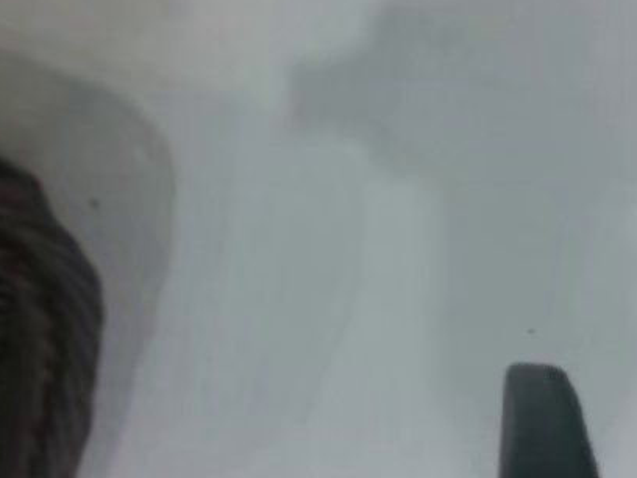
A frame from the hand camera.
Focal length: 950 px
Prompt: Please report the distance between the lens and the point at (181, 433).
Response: ~13.8in.

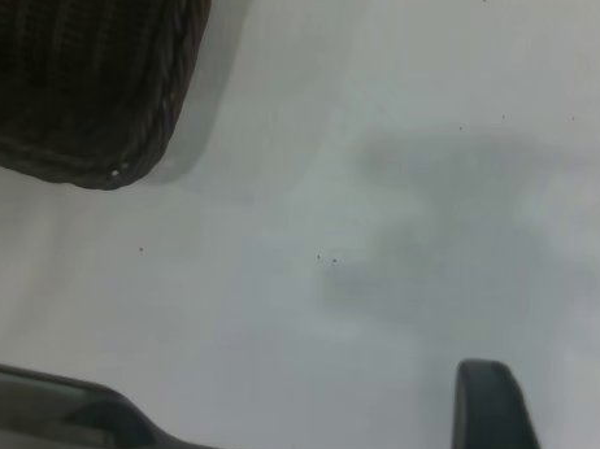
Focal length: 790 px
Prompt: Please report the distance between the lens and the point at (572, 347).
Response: ~18.5in.

